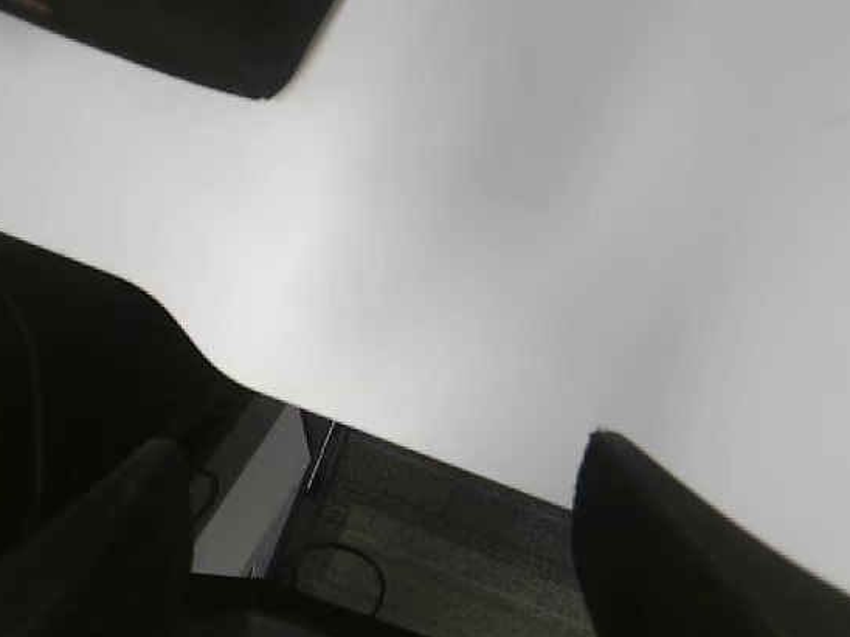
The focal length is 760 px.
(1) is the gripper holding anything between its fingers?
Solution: No, there's nothing between the fingers.
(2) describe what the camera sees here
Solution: A tilted view over the edge of a plain white surface, with dark gripper fingers at the bottom, black shapes on the left and a dark grey floor below.
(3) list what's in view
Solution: A white surface, a black object with a rounded corner at the top left, a large black shape on the left, two dark gripper fingers, a pale boxy thing, a thin dark cable and a dark grey floor.
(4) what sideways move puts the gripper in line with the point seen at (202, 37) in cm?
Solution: 5.9 left
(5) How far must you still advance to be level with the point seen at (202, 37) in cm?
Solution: 18.6
